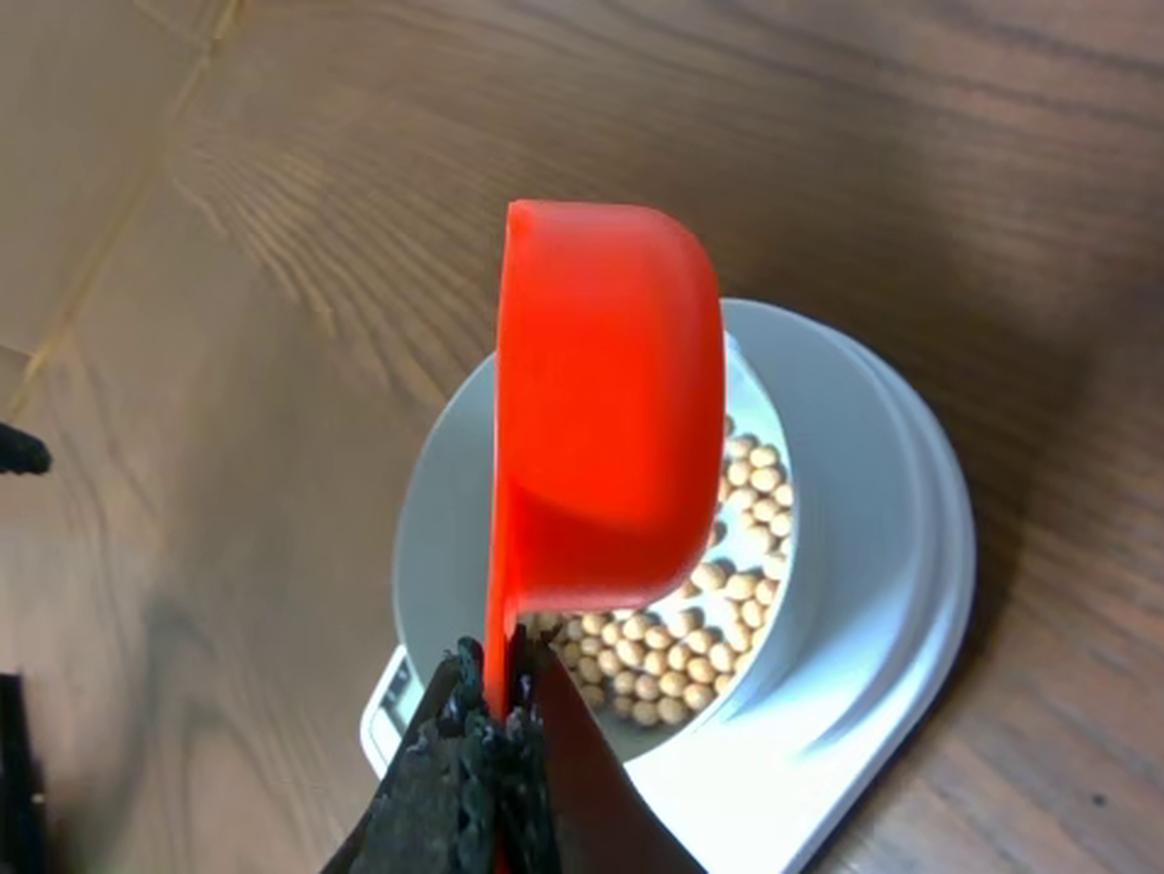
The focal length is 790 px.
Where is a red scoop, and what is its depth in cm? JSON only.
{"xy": [612, 312], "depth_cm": 9.6}
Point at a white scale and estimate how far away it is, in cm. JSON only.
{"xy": [753, 790], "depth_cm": 20.2}
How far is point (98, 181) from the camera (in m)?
0.816
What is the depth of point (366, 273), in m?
0.460
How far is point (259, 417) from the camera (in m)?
0.491
